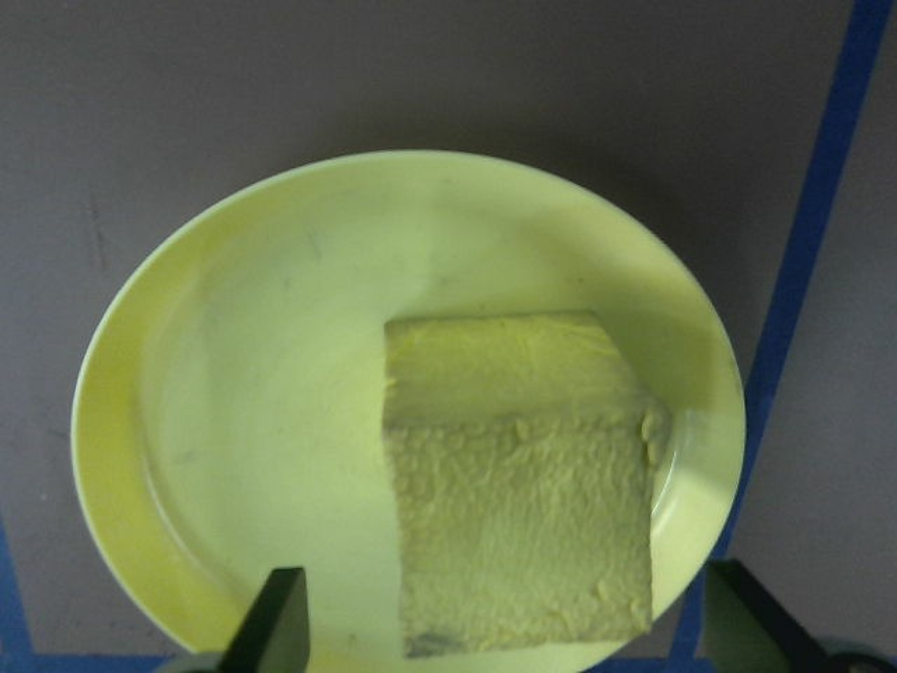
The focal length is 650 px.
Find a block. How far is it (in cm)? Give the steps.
Position in the image: (519, 519)
Edge pixels: (394, 489), (648, 475)
Size in pixels = sqrt((648 - 394)^2 + (489 - 475)^2) = 254 px
Real size ≈ 5.2 cm
Depth = focal length * real size / size in pixels = 650 * 5.2 / 254 = 13.3 cm
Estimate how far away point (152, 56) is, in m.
0.151
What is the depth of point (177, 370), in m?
0.179
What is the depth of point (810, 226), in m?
0.180
